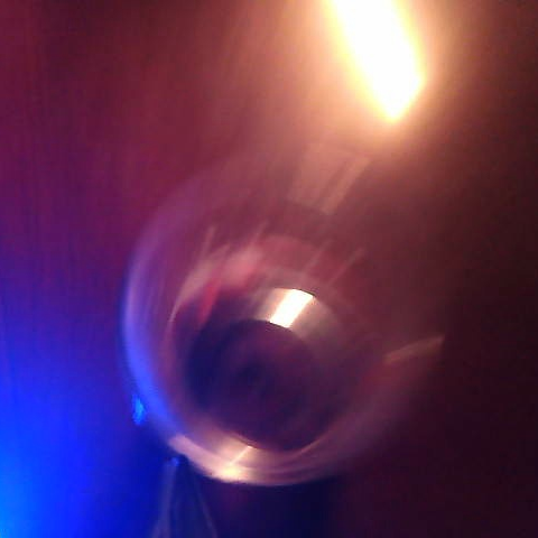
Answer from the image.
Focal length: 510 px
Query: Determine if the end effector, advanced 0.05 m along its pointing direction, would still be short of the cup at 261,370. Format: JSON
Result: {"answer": true}
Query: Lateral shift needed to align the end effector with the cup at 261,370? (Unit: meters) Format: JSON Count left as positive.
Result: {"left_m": -0.025}
